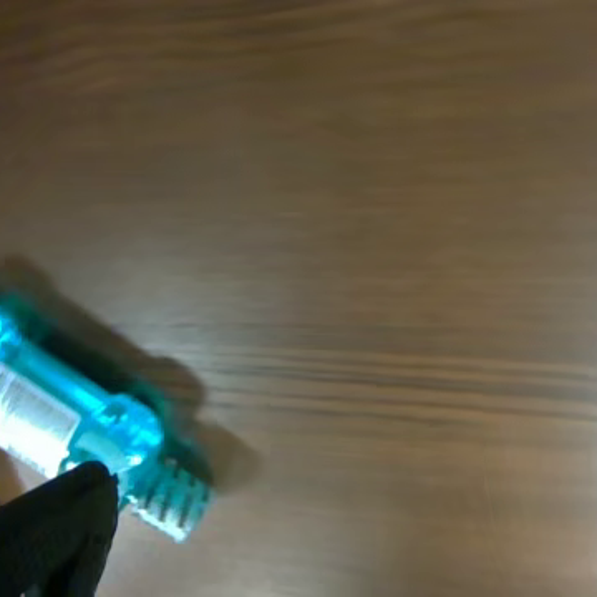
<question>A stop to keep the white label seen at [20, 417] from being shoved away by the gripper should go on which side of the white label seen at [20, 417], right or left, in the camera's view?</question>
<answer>left</answer>
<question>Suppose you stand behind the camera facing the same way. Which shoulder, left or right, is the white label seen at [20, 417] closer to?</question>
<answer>left</answer>
